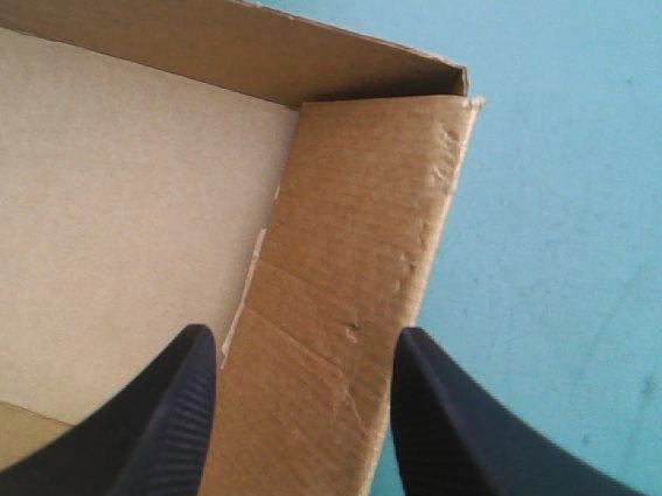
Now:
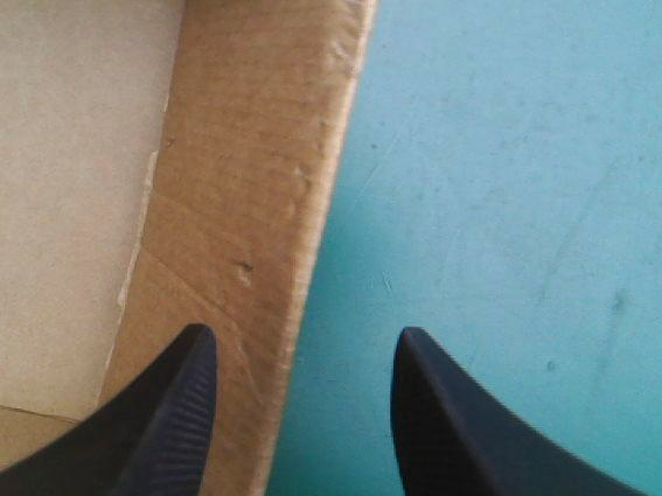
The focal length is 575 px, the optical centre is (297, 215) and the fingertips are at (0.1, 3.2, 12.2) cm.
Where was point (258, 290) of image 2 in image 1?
[365, 346]
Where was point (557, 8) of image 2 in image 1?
[595, 135]
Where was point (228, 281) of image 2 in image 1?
[335, 338]
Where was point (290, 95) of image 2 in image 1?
[397, 200]
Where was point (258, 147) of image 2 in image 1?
[367, 236]
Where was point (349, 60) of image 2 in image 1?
[447, 181]
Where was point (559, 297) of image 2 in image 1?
[595, 378]
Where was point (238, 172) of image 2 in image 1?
[348, 253]
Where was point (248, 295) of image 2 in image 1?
[354, 349]
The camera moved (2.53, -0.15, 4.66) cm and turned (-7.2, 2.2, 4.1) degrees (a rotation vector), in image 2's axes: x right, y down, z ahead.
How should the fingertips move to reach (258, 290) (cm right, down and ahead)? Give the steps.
In image 1: (365, 346)
Lens distortion: small
Corrected for the turn = (365, 346) rotated by (7.2, -2.2, -4.1) degrees = (348, 267)
Shift in x = 348 - 258 = 90 px
Pixels from centre = 348 - 297 = 51 px
Depth = (focal length · move right - pixels from centre · move ahead) / shift = (575 · 2.53 - 51 · 4.66) / 90 = (1454.75 - 237.66) / 90 = 1217.09 / 90 = 13.5 cm
Right of the camera = (x - centre x) · depth / focal length = (258 - 297) · 13.5 / 575 = -0.9 cm
Down from the camera = (y - centre y) · depth / focal length = (290 - 215) · 13.5 / 575 = 1.8 cm
Offset = (right, down, depth) - fingertips = (-0.9, 1.8, 13.5) - (0.1, 3.2, 12.2) = (-1.0, -1.4, 1.3) cm
Would closing now pinch that exact spot? no
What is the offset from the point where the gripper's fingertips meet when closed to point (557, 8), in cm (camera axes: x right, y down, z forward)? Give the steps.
In image 1: (595, 135)
Lens distortion: small
Corrected for the turn = (595, 135) rotated by (7.2, -2.2, -4.1) degrees = (566, 41)
Shift in y = 41 - 8 = 33 px
Pixels from centre = 41 - 215 = -174 px
Depth = (focal length · move down - pixels from centre · move ahead) / shift = (575 · (-0.15) - (-174) · 4.66) / 33 = (-86.25 - (-810.84)) / 33 = 724.59 / 33 = 22.0 cm
Right of the camera ≈ 9.8 cm
Down from the camera ≈ -7.8 cm
Offset = (right, down, depth) - fingertips = (9.8, -7.8, 22.0) - (0.1, 3.2, 12.2) = (9.7, -11.0, 9.8) cm
Would closing now pinch that exact spot? no
